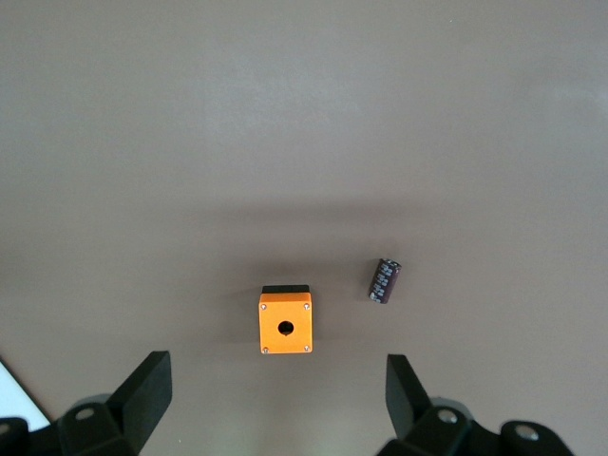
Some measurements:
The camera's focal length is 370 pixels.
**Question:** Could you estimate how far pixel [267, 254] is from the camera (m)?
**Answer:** Around 0.547 m

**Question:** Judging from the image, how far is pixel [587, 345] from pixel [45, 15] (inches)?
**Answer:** Around 36.8 in

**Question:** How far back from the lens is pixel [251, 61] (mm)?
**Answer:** Around 485 mm

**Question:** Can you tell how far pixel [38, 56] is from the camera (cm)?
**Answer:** Around 47.4 cm

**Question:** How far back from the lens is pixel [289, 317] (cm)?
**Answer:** Around 50.5 cm

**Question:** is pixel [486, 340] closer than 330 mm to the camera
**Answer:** No

